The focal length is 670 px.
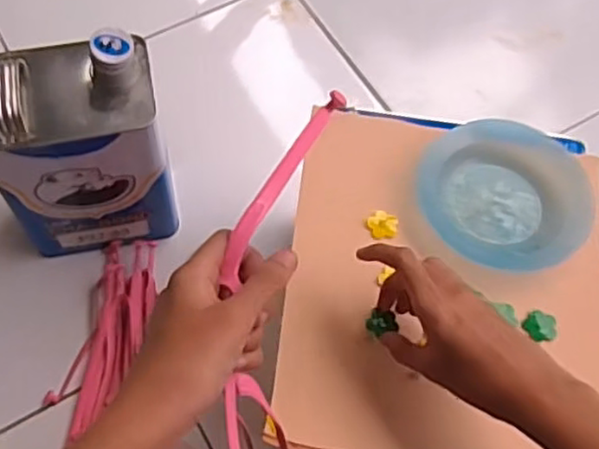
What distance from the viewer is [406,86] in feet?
2.935

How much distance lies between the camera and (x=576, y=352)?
511 millimetres

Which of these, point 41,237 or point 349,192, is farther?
point 41,237

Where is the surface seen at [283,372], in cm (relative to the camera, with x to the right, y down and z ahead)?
(-1.2, 10.6, 48.3)

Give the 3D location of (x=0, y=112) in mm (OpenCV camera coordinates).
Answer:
(-254, -95, 546)

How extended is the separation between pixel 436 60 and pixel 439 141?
392 millimetres

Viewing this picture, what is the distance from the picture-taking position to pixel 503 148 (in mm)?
554

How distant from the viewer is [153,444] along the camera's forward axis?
0.964 feet

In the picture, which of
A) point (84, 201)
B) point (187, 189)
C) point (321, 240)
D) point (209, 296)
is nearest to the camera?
point (209, 296)

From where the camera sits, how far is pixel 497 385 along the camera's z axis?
0.401 m

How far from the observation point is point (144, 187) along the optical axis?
66.3 centimetres

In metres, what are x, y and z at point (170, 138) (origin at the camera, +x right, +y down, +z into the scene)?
(-0.171, -0.114, 0.875)

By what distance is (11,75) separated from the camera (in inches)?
21.85

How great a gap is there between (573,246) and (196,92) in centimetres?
54.5

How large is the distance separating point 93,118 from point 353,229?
0.241 metres

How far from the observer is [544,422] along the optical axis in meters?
0.384

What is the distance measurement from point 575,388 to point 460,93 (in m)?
0.537

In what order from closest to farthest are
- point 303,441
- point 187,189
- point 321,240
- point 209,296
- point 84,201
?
point 209,296, point 303,441, point 321,240, point 84,201, point 187,189

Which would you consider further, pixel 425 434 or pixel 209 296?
pixel 425 434

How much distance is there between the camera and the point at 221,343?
0.314 meters

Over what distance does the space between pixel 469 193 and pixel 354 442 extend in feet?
0.701

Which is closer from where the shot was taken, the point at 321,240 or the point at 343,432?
the point at 343,432

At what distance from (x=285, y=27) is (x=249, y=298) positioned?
67.1 cm
